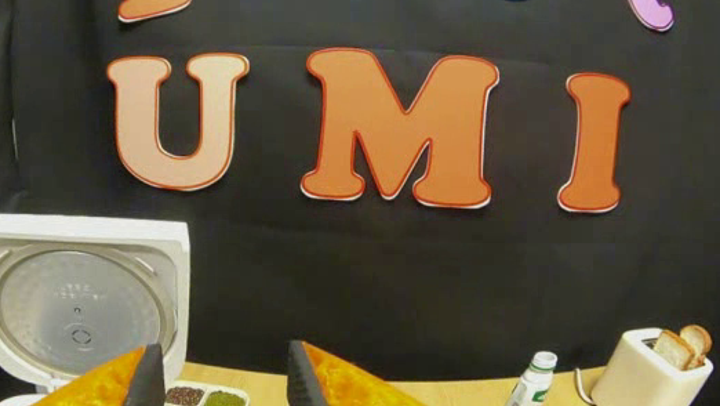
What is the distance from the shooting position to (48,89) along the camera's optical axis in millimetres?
846

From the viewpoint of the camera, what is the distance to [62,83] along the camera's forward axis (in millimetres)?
843

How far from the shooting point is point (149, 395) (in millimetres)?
108

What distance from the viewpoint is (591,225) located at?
85.9 cm

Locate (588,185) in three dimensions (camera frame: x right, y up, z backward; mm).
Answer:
(493, 29, -850)

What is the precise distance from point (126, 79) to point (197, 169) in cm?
29.1

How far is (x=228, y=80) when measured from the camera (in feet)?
2.674

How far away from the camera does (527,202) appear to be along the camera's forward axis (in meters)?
0.854

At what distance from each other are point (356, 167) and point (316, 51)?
26.5cm

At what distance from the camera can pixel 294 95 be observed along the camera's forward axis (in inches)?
32.31

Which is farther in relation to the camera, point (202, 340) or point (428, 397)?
point (202, 340)

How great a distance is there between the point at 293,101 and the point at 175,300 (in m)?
0.552

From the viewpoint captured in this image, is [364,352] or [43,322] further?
[364,352]

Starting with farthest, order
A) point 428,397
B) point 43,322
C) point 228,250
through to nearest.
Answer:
point 228,250 > point 428,397 > point 43,322

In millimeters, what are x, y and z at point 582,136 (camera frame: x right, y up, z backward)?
(480, 141, -838)

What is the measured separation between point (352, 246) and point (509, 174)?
0.351 meters

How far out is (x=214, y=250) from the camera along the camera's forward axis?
2.886ft

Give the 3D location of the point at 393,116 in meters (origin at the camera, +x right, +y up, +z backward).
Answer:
(0.069, 0.181, -0.824)

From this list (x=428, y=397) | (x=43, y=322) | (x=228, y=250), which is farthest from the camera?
(x=228, y=250)

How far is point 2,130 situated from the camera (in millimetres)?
801

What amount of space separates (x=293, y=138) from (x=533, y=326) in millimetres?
684

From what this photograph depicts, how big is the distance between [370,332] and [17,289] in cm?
69.3
